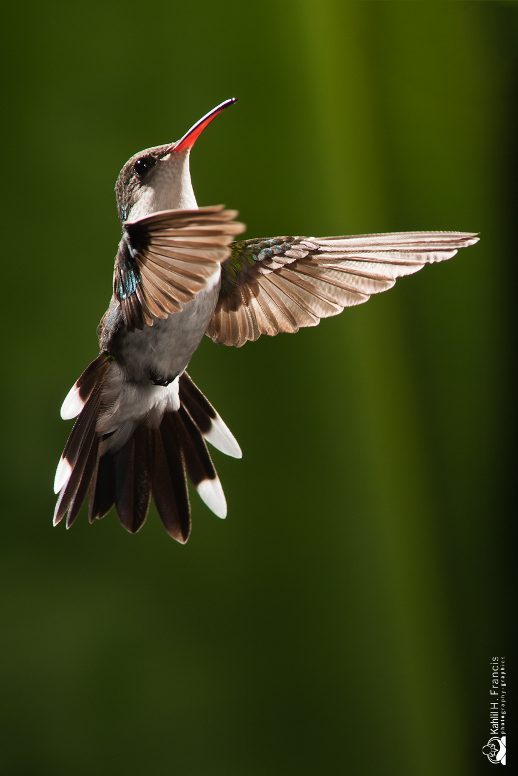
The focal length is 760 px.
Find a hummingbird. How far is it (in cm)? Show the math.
Location: (171, 324)
Edge pixels: (54, 523), (274, 238)
Apparent size = √((274 − 54)² + (523 − 238)²) = 360 px
Actual size ≈ 7.6 cm
Distance = focal length × actual size / apparent size = 760 × 7.6 / 360 = 16.0 cm
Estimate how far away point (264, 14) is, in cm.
20.4
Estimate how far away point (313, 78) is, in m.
0.213
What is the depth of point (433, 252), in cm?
14.8
